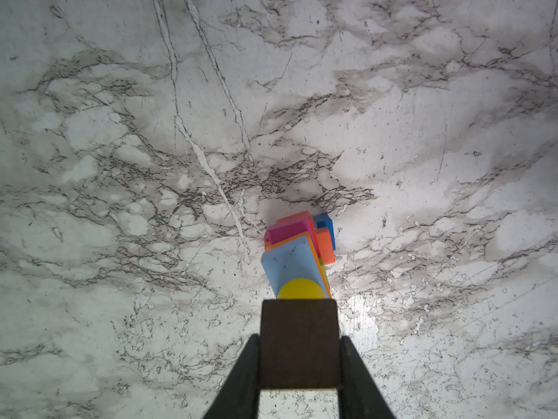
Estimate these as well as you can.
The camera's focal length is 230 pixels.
From where the camera is, is the brown cube located at (300, 318) the more distant one compared to the point at (37, 162)? True or false?
false
Give me the depth of the point at (137, 96). No need to be exact.
approximately 10 inches
At what distance from the camera does the point at (387, 186) appear? No need to be exact.
approximately 9 inches
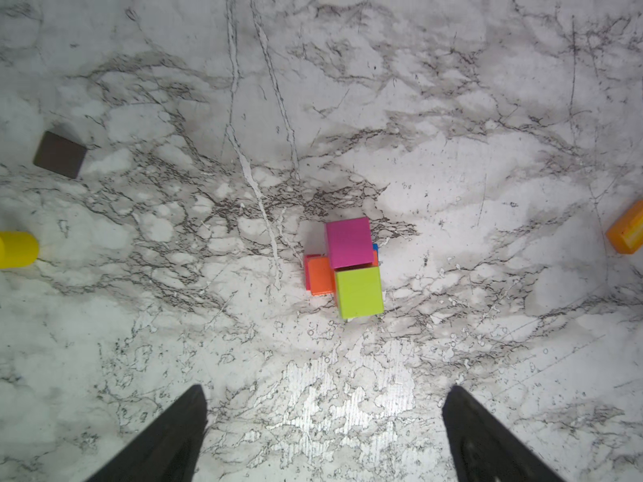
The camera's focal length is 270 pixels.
From where the camera is, is the tower located at (348, 267) the more distant one compared to the point at (244, 54)? True or false?
false
Give me the depth of the point at (512, 134). No need to be exact.
approximately 12 inches
At what distance from the camera does the lime cube located at (359, 292) appear? No need to be exact.
approximately 7 inches
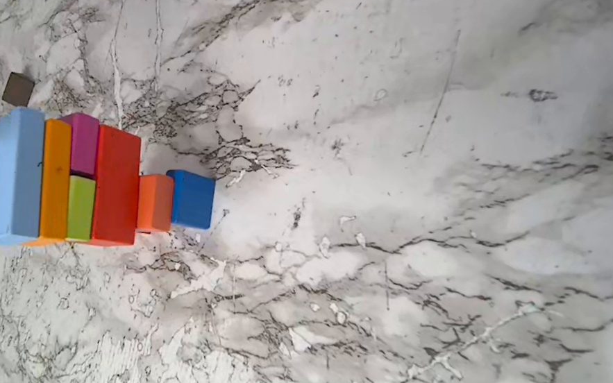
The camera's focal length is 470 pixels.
From where the camera is, is the light blue brick located at (14, 177) the more distant one compared to the point at (67, 81)? True or false?
false
Give me the depth of the brown block located at (18, 87). No need to be exact.
approximately 17 inches
At what distance from the camera does the point at (578, 105) appear? No need to be exact.
approximately 8 inches
